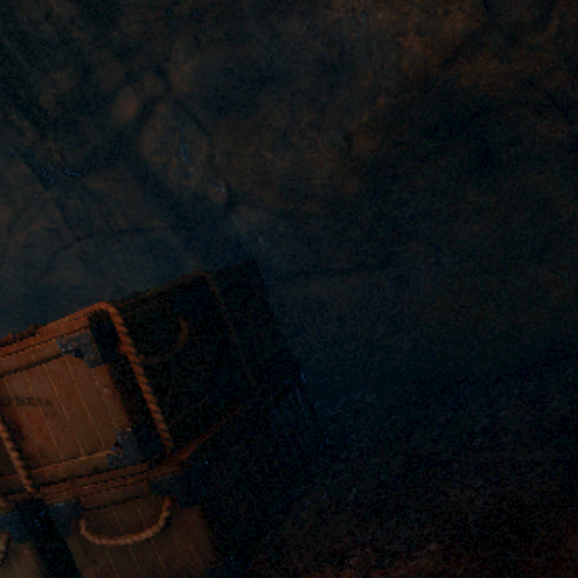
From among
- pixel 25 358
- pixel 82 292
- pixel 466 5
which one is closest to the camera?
pixel 25 358

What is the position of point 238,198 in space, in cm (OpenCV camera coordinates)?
(-53, -99, 754)

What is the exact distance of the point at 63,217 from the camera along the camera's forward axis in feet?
27.8

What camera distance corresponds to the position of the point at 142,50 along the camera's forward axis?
743cm

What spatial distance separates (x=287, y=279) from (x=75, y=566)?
167 inches

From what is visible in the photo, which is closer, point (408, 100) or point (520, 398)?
point (520, 398)

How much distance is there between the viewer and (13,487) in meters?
4.12

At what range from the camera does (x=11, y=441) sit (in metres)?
3.99

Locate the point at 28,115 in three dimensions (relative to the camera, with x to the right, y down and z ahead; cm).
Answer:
(-270, -180, 736)

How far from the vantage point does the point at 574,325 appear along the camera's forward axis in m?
5.37

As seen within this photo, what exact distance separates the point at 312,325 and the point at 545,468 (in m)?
4.09

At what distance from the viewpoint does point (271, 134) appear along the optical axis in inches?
272

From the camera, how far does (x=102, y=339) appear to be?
12.0 feet

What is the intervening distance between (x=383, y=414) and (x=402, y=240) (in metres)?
1.82

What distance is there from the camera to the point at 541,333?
5545mm

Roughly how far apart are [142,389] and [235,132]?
161 inches

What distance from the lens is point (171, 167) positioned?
801 centimetres

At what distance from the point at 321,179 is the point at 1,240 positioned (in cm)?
443

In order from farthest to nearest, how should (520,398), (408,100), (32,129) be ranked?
(32,129)
(408,100)
(520,398)

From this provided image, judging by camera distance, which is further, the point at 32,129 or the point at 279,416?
the point at 32,129

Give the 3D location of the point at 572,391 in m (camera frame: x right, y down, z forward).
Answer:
(2.01, 0.73, 4.51)

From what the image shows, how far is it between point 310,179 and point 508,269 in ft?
6.98

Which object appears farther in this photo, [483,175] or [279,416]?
[483,175]
